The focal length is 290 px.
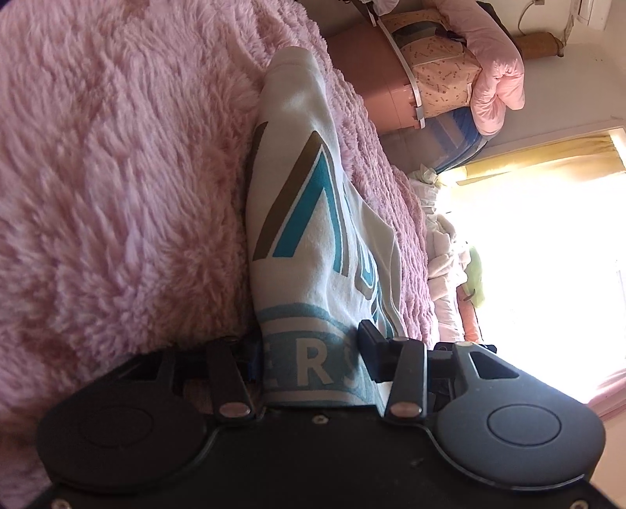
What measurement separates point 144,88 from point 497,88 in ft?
4.966

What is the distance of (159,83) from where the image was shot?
0.237 ft

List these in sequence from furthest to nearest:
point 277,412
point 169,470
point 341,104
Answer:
point 341,104, point 277,412, point 169,470

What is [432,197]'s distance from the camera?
4.600 feet

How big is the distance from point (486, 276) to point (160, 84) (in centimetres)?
186.8

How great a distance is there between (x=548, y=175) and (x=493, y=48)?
0.873 m

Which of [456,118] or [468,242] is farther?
[468,242]

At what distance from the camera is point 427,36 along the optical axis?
0.958 m

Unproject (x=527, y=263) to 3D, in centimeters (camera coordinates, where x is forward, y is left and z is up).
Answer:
(146.4, -128.1, -4.3)

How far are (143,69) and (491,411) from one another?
137 millimetres

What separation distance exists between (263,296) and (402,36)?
142.6 centimetres

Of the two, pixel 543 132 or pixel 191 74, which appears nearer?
pixel 191 74

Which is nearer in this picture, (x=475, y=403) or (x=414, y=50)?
(x=475, y=403)

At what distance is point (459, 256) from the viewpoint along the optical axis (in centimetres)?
149.8

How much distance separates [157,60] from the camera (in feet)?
0.234

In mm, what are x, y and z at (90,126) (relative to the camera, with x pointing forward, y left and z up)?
(50, 57, 33)

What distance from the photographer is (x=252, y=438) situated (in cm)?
5.2

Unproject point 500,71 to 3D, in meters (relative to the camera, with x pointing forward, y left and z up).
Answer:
(0.873, -0.771, 0.791)

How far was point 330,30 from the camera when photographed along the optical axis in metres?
1.204

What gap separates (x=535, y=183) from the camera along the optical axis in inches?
52.57

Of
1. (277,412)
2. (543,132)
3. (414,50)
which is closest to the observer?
(277,412)

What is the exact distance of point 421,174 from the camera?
137.6cm

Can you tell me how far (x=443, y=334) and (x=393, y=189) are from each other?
0.774 meters
